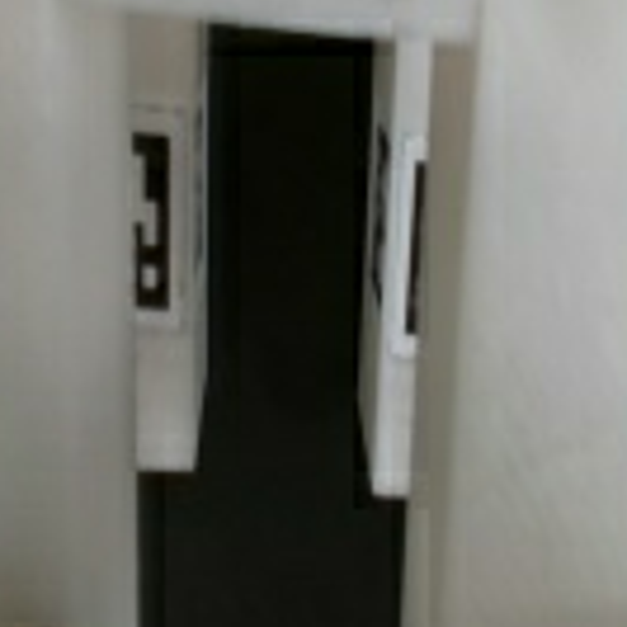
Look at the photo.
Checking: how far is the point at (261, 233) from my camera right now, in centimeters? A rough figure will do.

18 cm

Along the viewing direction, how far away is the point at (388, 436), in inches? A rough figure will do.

6 in

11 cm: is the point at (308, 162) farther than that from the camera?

yes

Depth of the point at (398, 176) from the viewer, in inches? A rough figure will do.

6 in

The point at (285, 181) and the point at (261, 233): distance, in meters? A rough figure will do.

0.01 m

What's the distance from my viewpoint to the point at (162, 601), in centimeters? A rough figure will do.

20 cm

